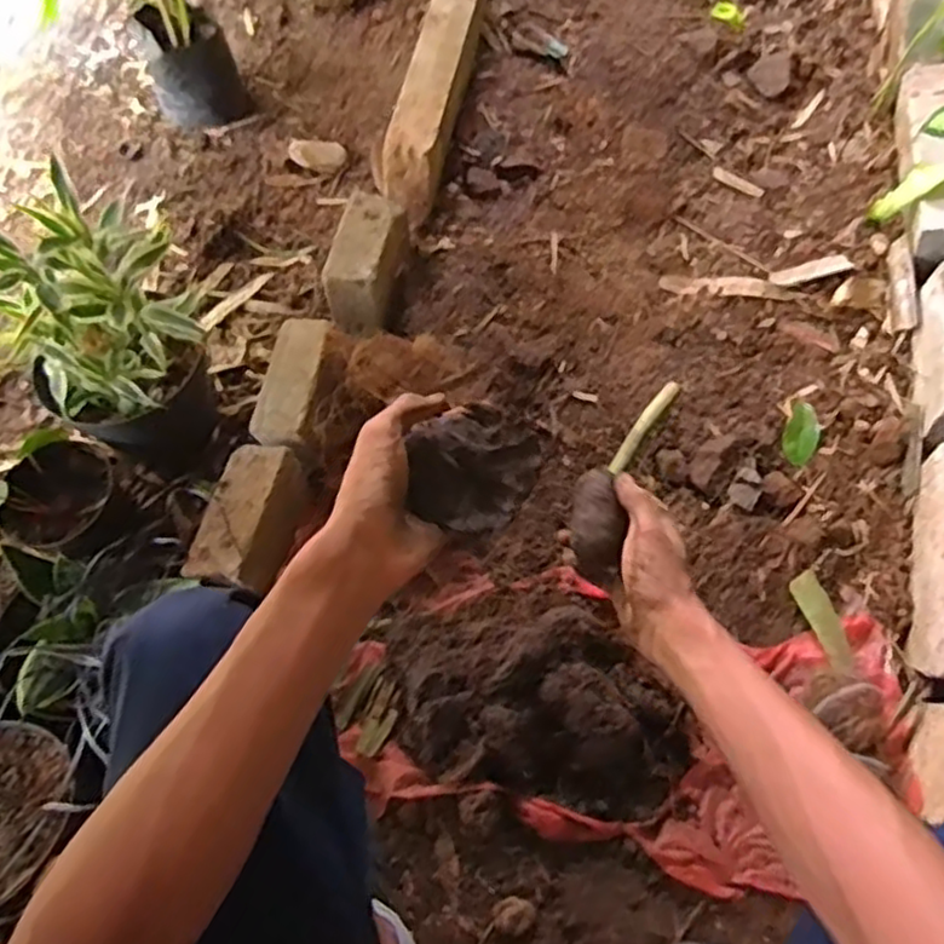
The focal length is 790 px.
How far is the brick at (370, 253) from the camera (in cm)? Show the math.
Edges: (384, 197), (344, 330)
Actual size ≈ 20.6 cm
Size in pixels = √((384 − 344)² + (330 − 197)²) = 139 px
Depth = focal length × actual size ÷ size in pixels = 790 × 20.6 ÷ 139 = 117.1 cm
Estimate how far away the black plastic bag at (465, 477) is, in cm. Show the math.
Edges: (407, 464), (541, 464)
Actual size ≈ 8.7 cm
Size in pixels = 541 − 407 = 134 px
Depth = focal length × actual size ÷ size in pixels = 790 × 8.7 ÷ 134 = 51.3 cm
